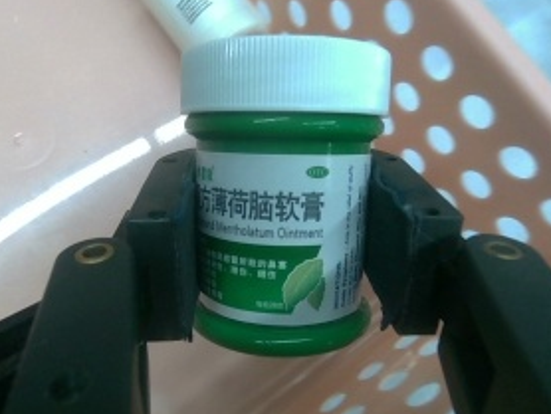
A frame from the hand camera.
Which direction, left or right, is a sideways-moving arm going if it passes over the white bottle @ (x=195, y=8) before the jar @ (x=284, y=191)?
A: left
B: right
B
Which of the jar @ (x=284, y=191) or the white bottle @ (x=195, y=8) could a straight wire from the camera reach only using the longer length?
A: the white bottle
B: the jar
A
